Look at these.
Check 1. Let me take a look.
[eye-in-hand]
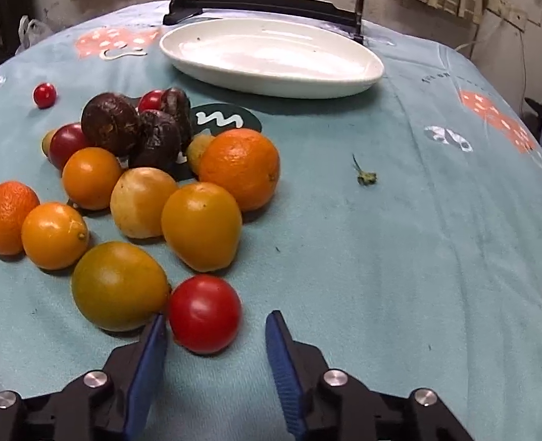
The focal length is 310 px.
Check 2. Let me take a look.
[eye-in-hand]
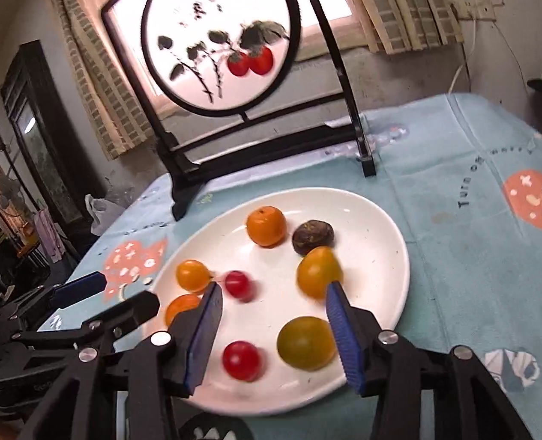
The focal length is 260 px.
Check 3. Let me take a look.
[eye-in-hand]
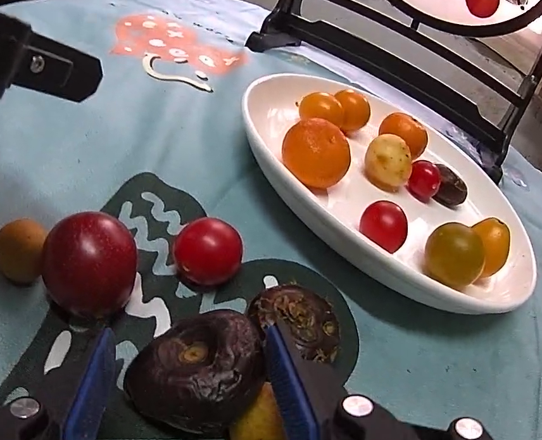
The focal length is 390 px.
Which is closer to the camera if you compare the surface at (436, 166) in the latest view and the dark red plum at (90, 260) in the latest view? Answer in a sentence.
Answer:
Of the surface at (436, 166) in the latest view and the dark red plum at (90, 260) in the latest view, nearest the camera position is the dark red plum at (90, 260) in the latest view.
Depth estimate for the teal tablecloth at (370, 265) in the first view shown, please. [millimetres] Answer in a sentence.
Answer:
Along the camera's viewing axis, the teal tablecloth at (370, 265) in the first view shown is 159 mm out.
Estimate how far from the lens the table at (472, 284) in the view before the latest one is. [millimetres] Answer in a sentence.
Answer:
The table at (472, 284) in the view before the latest one appears at a camera distance of 151 mm.
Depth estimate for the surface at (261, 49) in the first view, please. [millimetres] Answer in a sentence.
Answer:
Along the camera's viewing axis, the surface at (261, 49) in the first view is 372 mm out.
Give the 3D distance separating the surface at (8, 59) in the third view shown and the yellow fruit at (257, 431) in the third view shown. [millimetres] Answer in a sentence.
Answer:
The distance of the surface at (8, 59) in the third view shown from the yellow fruit at (257, 431) in the third view shown is about 127 mm.
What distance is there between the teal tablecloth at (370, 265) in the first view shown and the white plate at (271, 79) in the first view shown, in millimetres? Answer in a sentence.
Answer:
The distance from the teal tablecloth at (370, 265) in the first view shown to the white plate at (271, 79) in the first view shown is 163 mm.
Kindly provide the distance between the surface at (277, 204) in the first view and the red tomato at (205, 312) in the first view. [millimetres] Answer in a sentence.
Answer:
distance from the surface at (277, 204) in the first view to the red tomato at (205, 312) in the first view is roughly 90 mm
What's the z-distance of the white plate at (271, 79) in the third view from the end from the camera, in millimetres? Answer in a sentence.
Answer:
The white plate at (271, 79) in the third view from the end is at a depth of 232 mm.
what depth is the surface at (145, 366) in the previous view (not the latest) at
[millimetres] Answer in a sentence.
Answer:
Relative to the camera, the surface at (145, 366) in the previous view (not the latest) sits at a depth of 61 mm.
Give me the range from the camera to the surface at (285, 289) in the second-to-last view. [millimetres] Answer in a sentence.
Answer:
The surface at (285, 289) in the second-to-last view sits 240 mm from the camera.
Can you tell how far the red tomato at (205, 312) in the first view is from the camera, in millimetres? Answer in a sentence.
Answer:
Relative to the camera, the red tomato at (205, 312) in the first view sits at a depth of 109 mm.
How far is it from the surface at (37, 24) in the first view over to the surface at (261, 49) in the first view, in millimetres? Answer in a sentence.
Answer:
In the real scene, the surface at (37, 24) in the first view and the surface at (261, 49) in the first view are separated by 1128 mm, point to point.
